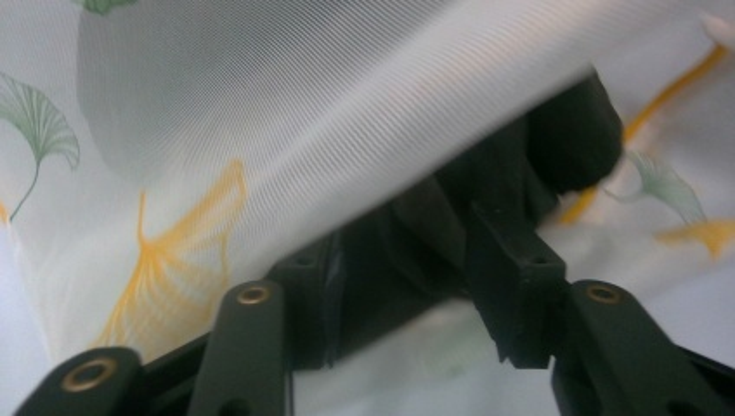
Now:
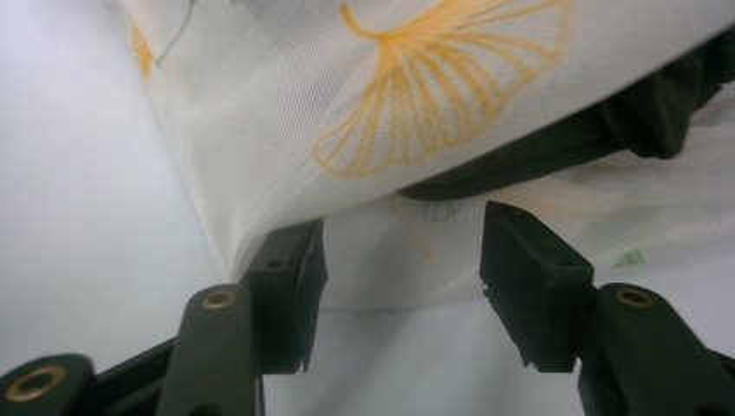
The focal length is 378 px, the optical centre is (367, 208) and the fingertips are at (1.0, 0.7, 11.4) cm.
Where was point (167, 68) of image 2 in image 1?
[18, 226]
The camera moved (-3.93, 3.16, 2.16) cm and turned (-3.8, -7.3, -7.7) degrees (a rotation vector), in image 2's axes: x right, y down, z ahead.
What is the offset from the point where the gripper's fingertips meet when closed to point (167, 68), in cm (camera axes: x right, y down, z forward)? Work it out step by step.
In image 1: (18, 226)
Lens distortion: small
With the camera's turn undone = (18, 226) rotated by (3.8, 7.3, 7.7) degrees = (100, 161)
Disparity in y = 161 - 68 = 93 px
Pixels from centre = 161 - 208 = -47 px
Depth = (focal length × move down - pixels from centre × move ahead) / disparity = (378 × 3.16 - (-47) × 2.16) / 93 = (1194.48 - (-101.52)) / 93 = 1296 / 93 = 13.9 cm
Right of the camera ≈ -7.5 cm
Down from the camera ≈ -5.2 cm
From the fingertips = (right, down, depth) - fingertips = (-7.5, -5.2, 13.9) - (1.0, 0.7, 11.4) = (-8.5, -5.9, 2.5) cm
Would the fingertips close on that exact spot? no
